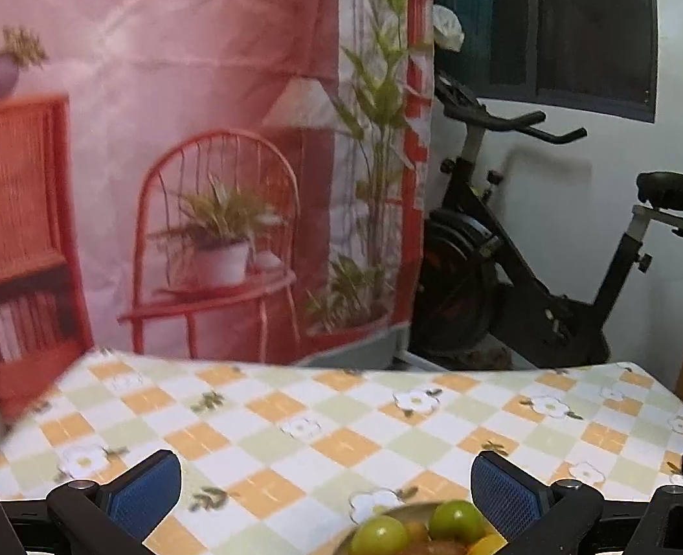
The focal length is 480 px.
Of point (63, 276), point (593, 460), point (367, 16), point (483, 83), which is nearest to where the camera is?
point (593, 460)

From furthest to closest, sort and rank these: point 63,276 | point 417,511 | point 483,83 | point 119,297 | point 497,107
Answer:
point 483,83
point 497,107
point 119,297
point 63,276
point 417,511

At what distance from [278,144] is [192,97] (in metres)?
0.244

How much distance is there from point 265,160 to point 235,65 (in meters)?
0.227

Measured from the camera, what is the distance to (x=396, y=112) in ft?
4.354

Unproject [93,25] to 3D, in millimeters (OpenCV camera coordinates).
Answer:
(-431, -469, 703)

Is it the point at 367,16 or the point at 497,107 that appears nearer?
the point at 367,16

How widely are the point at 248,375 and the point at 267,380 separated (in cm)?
3.1

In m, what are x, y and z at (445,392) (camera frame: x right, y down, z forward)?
(0.137, 0.149, 0.615)

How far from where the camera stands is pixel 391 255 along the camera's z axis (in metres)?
1.456

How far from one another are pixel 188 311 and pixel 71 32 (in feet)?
2.063

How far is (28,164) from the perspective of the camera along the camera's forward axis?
685 mm

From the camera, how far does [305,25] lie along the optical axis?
1033 millimetres

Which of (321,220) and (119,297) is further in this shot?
(321,220)

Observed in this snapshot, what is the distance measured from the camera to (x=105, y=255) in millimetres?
838

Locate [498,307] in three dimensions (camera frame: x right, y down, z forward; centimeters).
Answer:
(51.0, 9.0, 152.1)

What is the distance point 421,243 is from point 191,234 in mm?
797

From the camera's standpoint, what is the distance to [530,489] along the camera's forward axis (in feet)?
0.324

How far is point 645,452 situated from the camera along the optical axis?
0.477 metres

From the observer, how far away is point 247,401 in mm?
569

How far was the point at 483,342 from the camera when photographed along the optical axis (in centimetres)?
160.6

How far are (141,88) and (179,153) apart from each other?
15.7 centimetres

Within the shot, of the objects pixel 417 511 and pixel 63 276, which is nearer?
pixel 417 511
